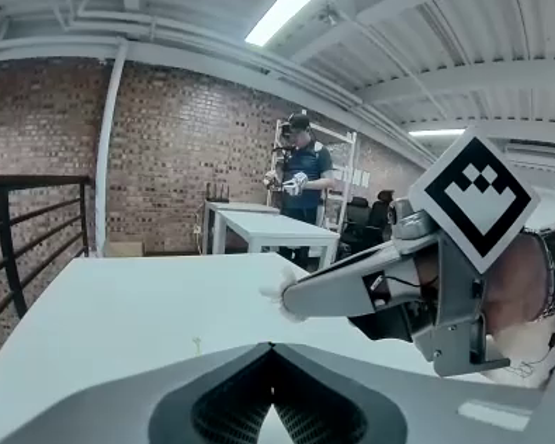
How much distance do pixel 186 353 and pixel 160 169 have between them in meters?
2.570

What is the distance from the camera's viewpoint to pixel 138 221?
2.268 metres

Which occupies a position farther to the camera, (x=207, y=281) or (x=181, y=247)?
(x=181, y=247)

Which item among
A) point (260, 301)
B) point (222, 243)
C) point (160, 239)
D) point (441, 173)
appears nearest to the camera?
point (441, 173)

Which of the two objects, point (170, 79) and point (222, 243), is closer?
point (222, 243)

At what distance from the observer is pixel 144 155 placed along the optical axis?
218.2 centimetres

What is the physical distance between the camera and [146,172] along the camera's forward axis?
223.2cm

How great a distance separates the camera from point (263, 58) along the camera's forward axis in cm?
229.9

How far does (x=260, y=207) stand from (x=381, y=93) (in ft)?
9.024

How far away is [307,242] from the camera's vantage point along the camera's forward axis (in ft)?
3.863

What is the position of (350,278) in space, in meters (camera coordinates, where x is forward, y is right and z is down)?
(0.139, 0.051, 0.039)

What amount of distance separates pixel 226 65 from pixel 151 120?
47.30 inches

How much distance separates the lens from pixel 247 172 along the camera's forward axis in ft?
9.497

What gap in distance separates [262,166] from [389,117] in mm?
3361

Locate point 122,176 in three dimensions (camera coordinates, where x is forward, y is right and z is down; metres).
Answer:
(2.098, -1.763, -0.555)

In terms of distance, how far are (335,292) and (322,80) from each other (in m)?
3.274

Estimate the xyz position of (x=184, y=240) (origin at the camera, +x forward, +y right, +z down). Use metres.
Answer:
(2.597, -1.203, 0.234)

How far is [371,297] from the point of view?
133mm

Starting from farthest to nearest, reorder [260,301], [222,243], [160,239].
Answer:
[160,239]
[222,243]
[260,301]

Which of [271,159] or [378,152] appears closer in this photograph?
[271,159]

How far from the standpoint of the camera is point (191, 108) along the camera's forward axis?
2.360 metres

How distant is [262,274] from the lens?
1.697ft

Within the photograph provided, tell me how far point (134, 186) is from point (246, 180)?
143.5 centimetres
